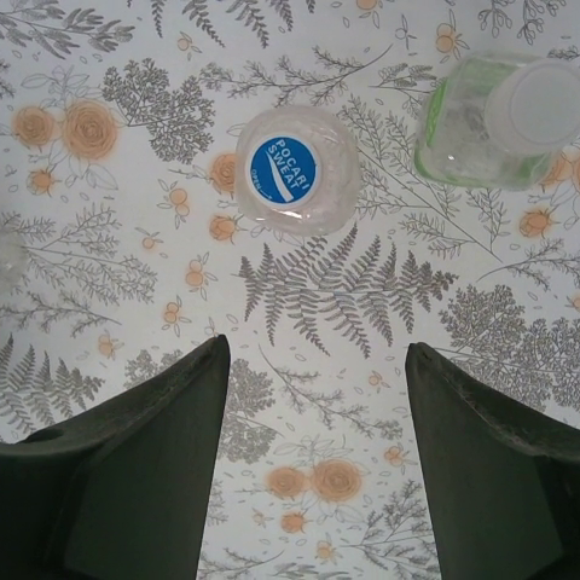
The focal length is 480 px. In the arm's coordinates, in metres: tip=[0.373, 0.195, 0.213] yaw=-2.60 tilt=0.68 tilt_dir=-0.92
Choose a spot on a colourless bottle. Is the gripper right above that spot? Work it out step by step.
Colourless bottle: at (294, 169)
Spot straight below the gripper: (345, 260)
Error right in the image ≈ -0.013 m
Error up in the image ≈ 0.057 m
Image right, in the arm's axes = (cos(yaw), sin(yaw)) = (cos(-2.60), sin(-2.60)) = (-0.857, -0.516)
Image up, in the arm's axes = (-sin(yaw), cos(yaw)) = (0.516, -0.857)
Move = error right · image right + error up · image up = -0.013 · (-0.857, -0.516) + 0.057 · (0.516, -0.857) = (0.041, -0.042) m
Goal = tip + move = (0.373, 0.195) + (0.041, -0.042) = (0.414, 0.153) m
Distance to move = √(0.041² + (-0.042)²) = 0.059 m
Lined up (within 0.02 m)? 0.059 ≥ 0.02, so no
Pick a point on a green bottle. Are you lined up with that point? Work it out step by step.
Green bottle: at (502, 121)
Spot straight below the gripper: (345, 260)
Error right in the image ≈ 0.063 m
Error up in the image ≈ 0.073 m
Image right, in the arm's axes = (cos(yaw), sin(yaw)) = (cos(-2.60), sin(-2.60)) = (-0.857, -0.516)
Image up, in the arm's axes = (-sin(yaw), cos(yaw)) = (0.516, -0.857)
Move = error right · image right + error up · image up = 0.063 · (-0.857, -0.516) + 0.073 · (0.516, -0.857) = (-0.016, -0.095) m
Goal = tip + move = (0.373, 0.195) + (-0.016, -0.095) = (0.357, 0.100) m
Distance to move = √((-0.016)² + (-0.095)²) = 0.096 m
Lined up (within 0.02 m)? 0.096 ≥ 0.02, so no
